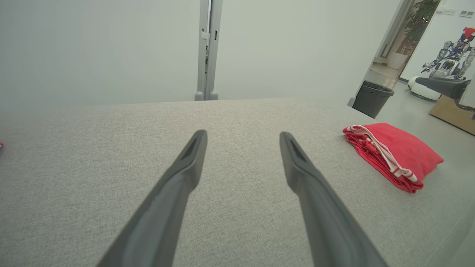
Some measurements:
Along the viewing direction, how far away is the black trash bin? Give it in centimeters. 127.2 cm
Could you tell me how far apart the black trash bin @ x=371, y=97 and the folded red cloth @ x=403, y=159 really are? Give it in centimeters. 114.3 cm
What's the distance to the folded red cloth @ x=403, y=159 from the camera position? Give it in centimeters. 35.1 cm
